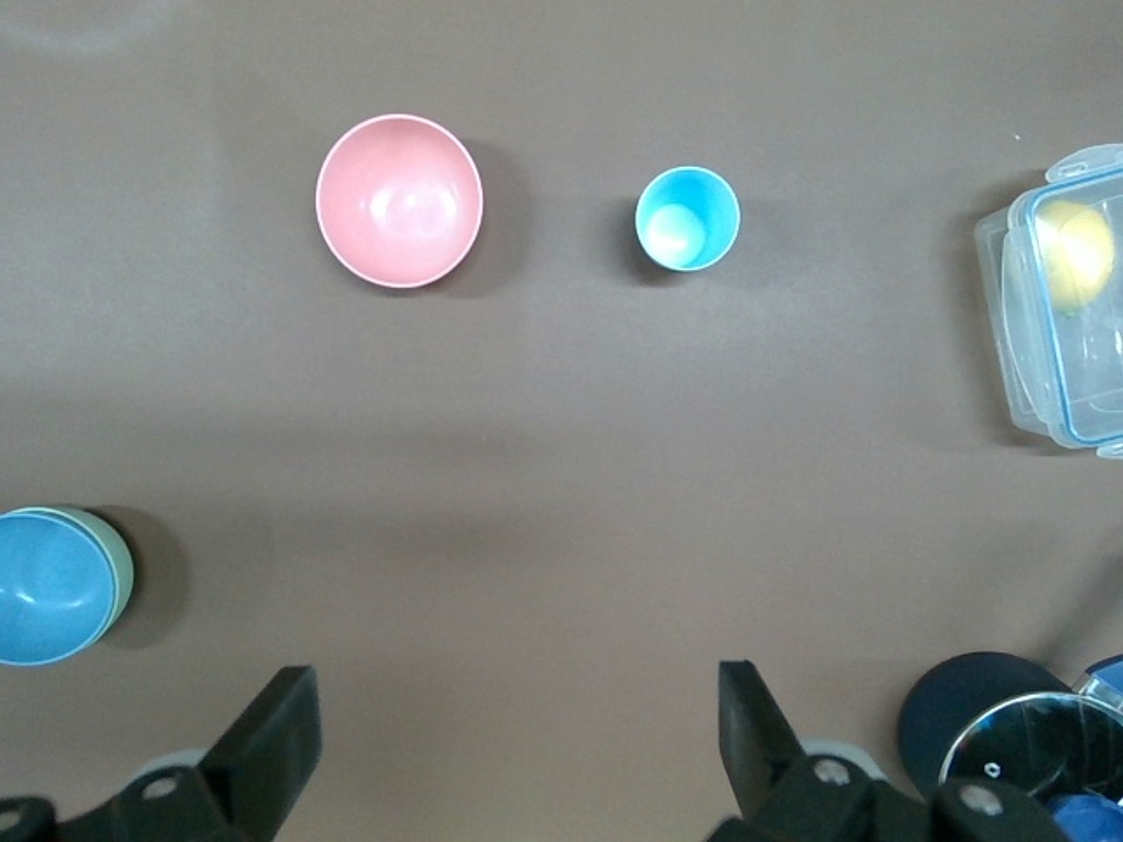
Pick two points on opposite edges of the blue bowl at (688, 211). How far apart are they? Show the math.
Actual span ≈ 8.5 cm
Edges: (687, 167), (687, 271)
Span in the image = 271 − 167 = 104 px
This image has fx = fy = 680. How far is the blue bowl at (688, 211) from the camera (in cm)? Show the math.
Depth = focal length × actual span ÷ span in the image = 680 × 8.5 ÷ 104 = 55.6 cm
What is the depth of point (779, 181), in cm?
57.4
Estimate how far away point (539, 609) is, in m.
0.626
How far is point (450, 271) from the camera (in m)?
0.551
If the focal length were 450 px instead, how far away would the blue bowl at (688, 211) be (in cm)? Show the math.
Depth = focal length × actual span ÷ span in the image = 450 × 8.5 ÷ 104 = 36.8 cm
